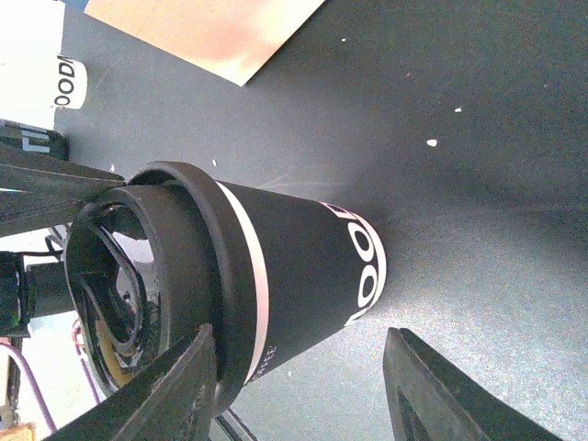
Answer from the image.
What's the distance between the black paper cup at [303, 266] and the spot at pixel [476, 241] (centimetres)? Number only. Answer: 8.3
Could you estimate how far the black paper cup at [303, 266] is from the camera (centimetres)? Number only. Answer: 12.1
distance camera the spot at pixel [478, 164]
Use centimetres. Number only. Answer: 15.3
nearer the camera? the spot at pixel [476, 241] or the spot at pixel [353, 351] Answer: spot at pixel [476, 241]
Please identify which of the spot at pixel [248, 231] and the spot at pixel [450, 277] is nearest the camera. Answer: spot at pixel [248, 231]
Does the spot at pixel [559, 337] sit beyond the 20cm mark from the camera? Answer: nope
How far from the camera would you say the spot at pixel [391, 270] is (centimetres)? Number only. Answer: 18.1
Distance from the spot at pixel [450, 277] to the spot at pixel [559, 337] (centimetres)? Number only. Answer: 4.4
